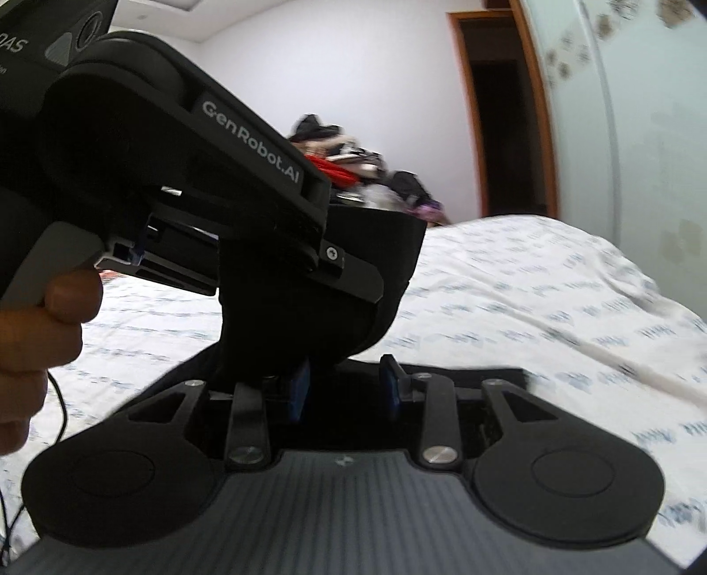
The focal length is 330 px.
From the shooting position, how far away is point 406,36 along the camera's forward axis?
7.731 ft

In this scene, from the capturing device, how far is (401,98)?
259.6 centimetres

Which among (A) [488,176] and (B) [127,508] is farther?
(A) [488,176]

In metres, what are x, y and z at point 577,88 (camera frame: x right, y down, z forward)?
(0.896, -0.760, 0.878)

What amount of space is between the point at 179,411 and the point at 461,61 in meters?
3.184

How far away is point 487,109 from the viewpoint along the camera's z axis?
2.848 metres

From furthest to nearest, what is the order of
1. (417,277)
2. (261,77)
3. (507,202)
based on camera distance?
(507,202) → (261,77) → (417,277)

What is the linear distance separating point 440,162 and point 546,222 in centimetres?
234.8

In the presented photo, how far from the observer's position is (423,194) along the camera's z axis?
263.3cm

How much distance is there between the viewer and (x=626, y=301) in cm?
25.4

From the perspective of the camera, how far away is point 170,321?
469mm

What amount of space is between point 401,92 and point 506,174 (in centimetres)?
159.6

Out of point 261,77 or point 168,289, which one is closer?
point 168,289

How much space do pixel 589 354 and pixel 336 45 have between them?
10.826ft

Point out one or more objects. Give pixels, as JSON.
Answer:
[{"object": "pants", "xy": [389, 274]}]

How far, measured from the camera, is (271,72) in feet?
9.119

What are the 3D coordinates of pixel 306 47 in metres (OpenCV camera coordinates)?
(-0.386, -2.313, 2.608)

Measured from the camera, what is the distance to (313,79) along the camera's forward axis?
2715 millimetres
